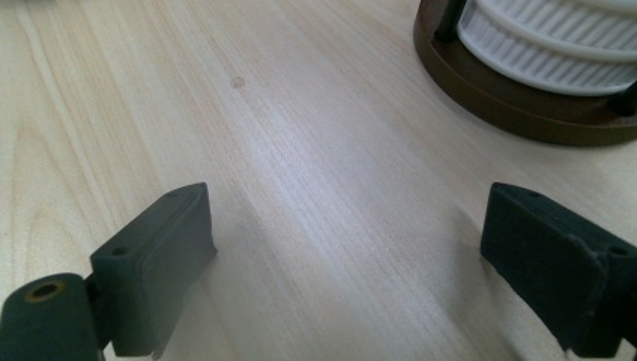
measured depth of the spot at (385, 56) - 0.140 metres
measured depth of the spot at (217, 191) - 0.109 metres
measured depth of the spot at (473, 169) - 0.113 metres
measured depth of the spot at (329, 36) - 0.146 metres
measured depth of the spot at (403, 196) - 0.108 metres
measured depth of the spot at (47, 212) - 0.105 metres
